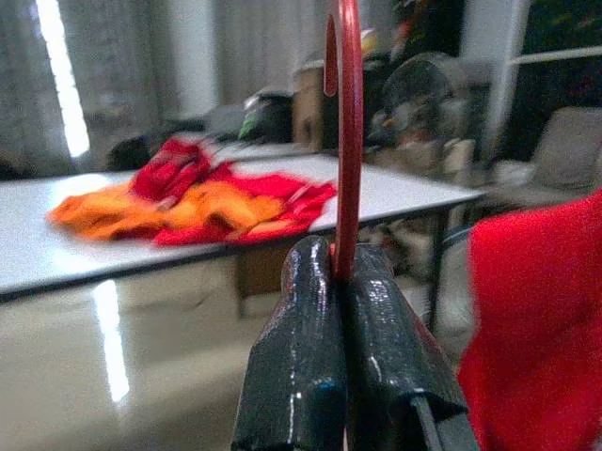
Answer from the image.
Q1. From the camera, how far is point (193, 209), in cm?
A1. Looks like 58.8 centimeters.

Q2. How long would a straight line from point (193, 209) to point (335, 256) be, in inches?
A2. Roughly 21.3 inches.

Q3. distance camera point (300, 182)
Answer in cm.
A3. Point (300, 182) sits about 79.2 centimeters away.

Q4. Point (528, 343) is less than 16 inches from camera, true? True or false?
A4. True.

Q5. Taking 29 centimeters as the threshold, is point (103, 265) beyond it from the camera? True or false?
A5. True.

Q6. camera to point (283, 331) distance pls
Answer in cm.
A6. Approximately 6.3 centimeters.

